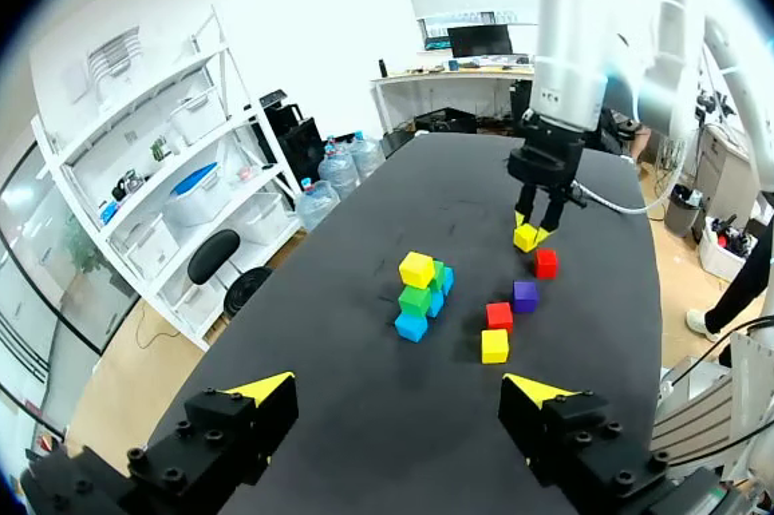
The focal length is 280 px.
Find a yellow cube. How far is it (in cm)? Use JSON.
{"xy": [418, 268], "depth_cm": 33.2}
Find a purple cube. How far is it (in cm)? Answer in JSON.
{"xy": [525, 294], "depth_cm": 33.6}
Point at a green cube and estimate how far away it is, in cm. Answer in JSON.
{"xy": [415, 301], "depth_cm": 33.8}
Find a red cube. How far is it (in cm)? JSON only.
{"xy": [498, 312], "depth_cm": 33.2}
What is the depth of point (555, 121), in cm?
27.2
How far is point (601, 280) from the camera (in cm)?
34.8
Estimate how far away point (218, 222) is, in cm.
129.6
